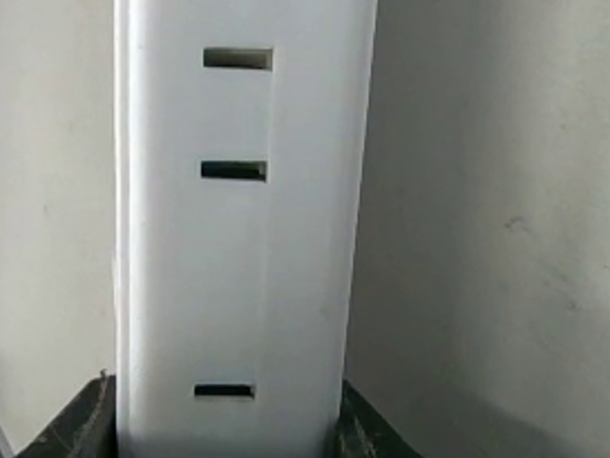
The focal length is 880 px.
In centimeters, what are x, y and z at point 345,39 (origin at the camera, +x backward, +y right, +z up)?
(-10.5, 0.4, 2.2)

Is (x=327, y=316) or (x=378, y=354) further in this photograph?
(x=378, y=354)

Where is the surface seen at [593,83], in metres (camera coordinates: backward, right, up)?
(-0.115, 0.036, 0.018)

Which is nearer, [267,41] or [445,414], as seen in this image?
[267,41]

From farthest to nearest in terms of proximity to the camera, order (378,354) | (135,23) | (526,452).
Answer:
(378,354) → (526,452) → (135,23)

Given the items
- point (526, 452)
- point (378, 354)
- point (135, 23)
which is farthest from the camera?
point (378, 354)

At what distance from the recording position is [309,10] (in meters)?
0.104

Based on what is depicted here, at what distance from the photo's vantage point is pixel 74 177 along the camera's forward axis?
0.296 m

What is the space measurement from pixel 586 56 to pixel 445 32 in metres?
0.027

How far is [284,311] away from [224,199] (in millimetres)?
16

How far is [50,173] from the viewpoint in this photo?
12.56 inches

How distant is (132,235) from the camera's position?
0.107 meters

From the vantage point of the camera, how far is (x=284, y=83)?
0.345 ft

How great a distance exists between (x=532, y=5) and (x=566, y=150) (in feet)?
0.066

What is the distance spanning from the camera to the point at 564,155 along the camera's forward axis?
120 millimetres

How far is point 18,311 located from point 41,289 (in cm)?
4.6

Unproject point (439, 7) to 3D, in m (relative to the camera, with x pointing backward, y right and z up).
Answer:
(-0.138, 0.020, 0.033)

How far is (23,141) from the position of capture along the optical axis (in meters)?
0.346

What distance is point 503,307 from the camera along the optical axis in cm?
13.1

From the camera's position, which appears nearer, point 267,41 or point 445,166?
point 267,41

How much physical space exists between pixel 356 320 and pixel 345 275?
5.1 cm

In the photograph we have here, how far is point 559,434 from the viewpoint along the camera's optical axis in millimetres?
123

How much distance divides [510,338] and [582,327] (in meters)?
0.013
